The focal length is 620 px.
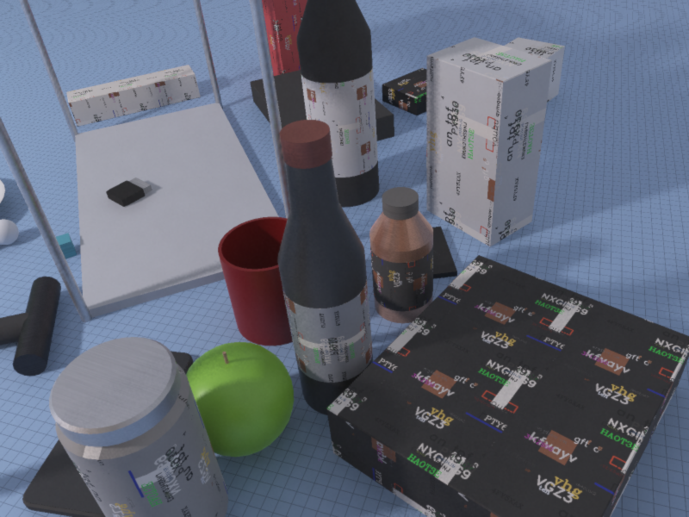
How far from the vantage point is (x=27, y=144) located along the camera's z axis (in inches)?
36.26

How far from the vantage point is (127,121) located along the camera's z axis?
95.5 cm

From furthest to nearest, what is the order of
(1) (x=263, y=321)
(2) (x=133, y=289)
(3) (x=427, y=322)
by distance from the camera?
(2) (x=133, y=289) → (1) (x=263, y=321) → (3) (x=427, y=322)

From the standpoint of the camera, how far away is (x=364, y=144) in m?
0.679

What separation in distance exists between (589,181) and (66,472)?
0.607m

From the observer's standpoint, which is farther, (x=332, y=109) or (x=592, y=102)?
(x=592, y=102)

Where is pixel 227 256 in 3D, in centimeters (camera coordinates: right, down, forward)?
(-10.3, -0.2, 54.9)

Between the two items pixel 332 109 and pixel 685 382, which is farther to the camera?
pixel 332 109

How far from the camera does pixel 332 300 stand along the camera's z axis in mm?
414

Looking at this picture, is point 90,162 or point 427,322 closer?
point 427,322

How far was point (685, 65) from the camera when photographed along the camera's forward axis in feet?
3.111

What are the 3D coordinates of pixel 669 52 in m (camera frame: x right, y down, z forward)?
(0.519, -0.330, 0.994)

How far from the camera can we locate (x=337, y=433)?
44.0 centimetres

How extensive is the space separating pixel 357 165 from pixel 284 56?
0.383 meters

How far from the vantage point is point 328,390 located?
0.470 meters

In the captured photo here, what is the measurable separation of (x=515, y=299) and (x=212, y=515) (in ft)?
0.908

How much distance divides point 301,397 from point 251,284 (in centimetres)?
10.0

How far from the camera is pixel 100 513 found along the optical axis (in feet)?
1.412

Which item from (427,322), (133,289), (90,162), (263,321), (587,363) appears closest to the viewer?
(587,363)

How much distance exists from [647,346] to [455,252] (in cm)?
22.8

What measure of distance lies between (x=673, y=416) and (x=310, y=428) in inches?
10.70

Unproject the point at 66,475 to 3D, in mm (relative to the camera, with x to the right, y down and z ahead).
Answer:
(-204, 159, 457)

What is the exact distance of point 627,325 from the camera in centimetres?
46.7
